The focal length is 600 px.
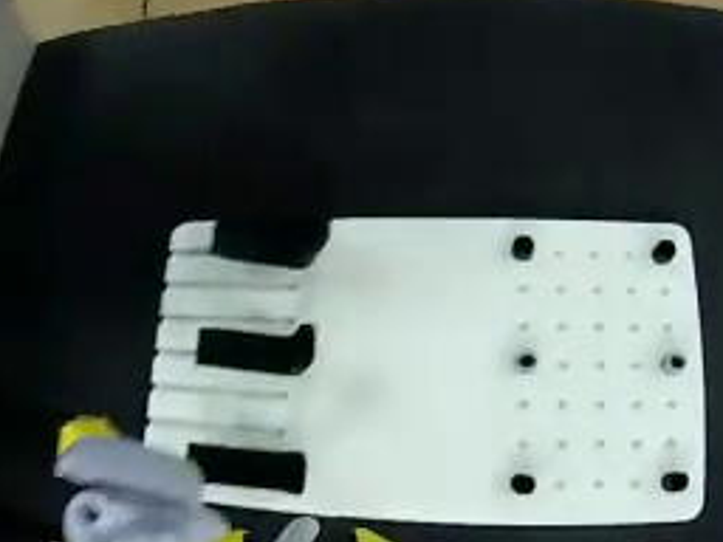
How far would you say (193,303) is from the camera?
0.325 metres

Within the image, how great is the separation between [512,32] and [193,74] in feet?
0.720

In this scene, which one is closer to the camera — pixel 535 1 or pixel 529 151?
pixel 529 151

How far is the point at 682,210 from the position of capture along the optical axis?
0.309m

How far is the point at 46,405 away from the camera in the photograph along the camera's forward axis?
0.327 meters

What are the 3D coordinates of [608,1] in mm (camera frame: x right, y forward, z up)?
(175, 367, 193)

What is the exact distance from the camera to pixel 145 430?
1.000 feet

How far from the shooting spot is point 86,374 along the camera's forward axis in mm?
330

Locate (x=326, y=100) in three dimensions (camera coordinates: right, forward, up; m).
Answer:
(-0.021, 0.369, 0.109)

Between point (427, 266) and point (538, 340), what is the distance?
0.069 m

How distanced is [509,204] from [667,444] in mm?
155

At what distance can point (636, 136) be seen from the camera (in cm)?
32.9

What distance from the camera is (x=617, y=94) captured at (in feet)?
1.117

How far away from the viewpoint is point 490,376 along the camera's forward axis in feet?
0.951

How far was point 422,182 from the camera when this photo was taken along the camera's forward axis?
0.339 metres

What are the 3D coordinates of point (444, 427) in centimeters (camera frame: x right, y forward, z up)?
(4.1, 28.5, -7.6)

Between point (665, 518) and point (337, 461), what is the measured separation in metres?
0.171

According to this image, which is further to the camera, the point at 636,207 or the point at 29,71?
the point at 29,71

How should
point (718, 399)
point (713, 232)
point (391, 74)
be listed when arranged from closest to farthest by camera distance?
point (718, 399) → point (713, 232) → point (391, 74)

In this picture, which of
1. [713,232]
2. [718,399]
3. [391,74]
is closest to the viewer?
[718,399]

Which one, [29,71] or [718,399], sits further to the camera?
[29,71]

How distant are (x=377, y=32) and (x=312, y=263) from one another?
0.173m

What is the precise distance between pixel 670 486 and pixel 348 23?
0.345 metres
